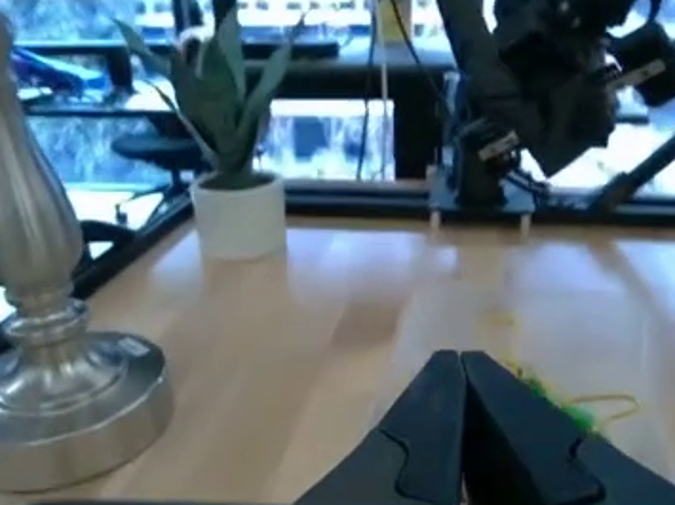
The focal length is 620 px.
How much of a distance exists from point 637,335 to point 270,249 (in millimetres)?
374

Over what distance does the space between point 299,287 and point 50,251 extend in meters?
0.276

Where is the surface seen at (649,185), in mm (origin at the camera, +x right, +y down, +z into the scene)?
(405, -88, 772)

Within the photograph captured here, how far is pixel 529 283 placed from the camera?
1.899 feet

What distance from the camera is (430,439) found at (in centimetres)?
7.1

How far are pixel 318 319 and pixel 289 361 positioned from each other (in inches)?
2.72

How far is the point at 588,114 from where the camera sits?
1.573 ft

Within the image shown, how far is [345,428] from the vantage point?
39.0 cm

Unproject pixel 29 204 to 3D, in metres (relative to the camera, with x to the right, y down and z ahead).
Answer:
(-0.162, -0.025, 0.338)

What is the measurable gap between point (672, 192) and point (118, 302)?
665mm

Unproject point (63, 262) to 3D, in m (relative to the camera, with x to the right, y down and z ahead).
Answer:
(-0.153, 0.006, 0.358)

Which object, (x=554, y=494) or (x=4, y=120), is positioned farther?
(x=4, y=120)

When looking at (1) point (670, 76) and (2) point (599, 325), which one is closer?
(1) point (670, 76)

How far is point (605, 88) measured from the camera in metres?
0.476

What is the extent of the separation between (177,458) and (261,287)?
0.797ft

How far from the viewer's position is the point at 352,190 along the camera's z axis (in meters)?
0.821

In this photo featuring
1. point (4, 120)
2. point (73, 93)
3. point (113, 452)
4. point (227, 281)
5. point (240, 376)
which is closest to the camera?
point (4, 120)

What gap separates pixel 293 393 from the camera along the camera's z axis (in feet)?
1.410

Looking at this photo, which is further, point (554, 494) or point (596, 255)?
point (596, 255)

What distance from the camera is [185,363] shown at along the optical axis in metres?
0.472

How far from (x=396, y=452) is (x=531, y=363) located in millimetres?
412

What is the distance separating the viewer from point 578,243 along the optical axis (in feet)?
2.217

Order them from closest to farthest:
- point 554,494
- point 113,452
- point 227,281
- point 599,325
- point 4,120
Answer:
point 554,494 → point 4,120 → point 113,452 → point 599,325 → point 227,281
